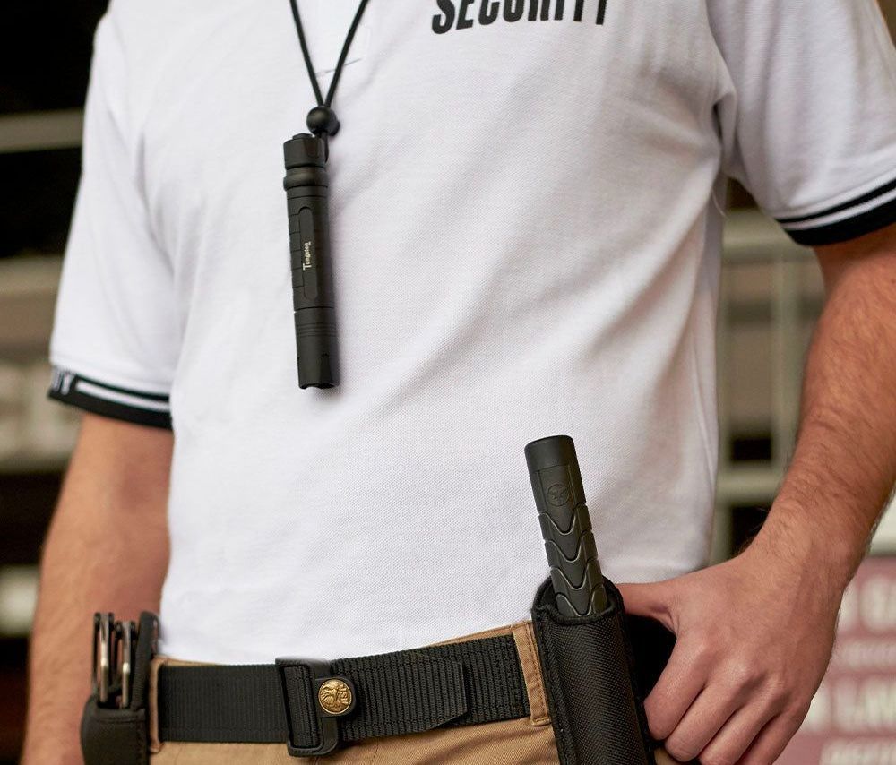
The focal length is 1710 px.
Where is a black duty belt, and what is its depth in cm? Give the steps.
Pixel: (342, 697)
Edge pixels: (159, 710), (525, 683)
Size in the image = √((525 - 159)² + (710 - 683)²) = 367 px
Actual size ≈ 20.2 cm
Distance = focal length × actual size / size in the image = 1710 × 20.2 / 367 = 94.1 cm
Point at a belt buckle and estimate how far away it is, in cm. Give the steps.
Pixel: (322, 701)
Edge pixels: (311, 658), (323, 753)
Size in the image = √((323 - 311)² + (753 - 658)²) = 96 px
Actual size ≈ 5.3 cm
Distance = focal length × actual size / size in the image = 1710 × 5.3 / 96 = 94.4 cm
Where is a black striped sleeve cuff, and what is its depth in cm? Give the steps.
Pixel: (110, 399)
Edge pixels: (50, 383), (170, 416)
Size in the image = √((170 - 50)² + (416 - 383)²) = 124 px
Actual size ≈ 8.7 cm
Distance = focal length × actual size / size in the image = 1710 × 8.7 / 124 = 120.0 cm
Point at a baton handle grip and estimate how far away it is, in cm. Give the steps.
Pixel: (566, 527)
Edge pixels: (547, 439), (586, 614)
Size in the image = √((586 - 547)² + (614 - 439)²) = 179 px
Actual size ≈ 9.6 cm
Distance = focal length × actual size / size in the image = 1710 × 9.6 / 179 = 91.7 cm
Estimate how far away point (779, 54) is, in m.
1.021
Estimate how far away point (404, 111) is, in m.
1.004
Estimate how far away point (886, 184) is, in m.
1.020
